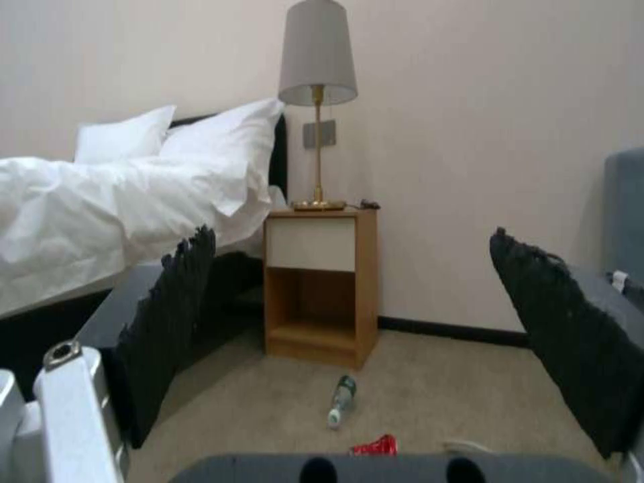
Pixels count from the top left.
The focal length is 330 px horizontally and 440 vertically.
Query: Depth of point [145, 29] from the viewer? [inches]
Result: 77.7 inches
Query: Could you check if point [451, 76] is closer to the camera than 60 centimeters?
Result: no
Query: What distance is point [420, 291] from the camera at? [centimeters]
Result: 146.2 centimeters
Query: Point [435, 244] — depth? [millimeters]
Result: 1429 millimeters
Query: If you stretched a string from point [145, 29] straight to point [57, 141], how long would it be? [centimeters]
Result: 103.8 centimeters
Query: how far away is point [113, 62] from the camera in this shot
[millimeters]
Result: 2096 millimeters
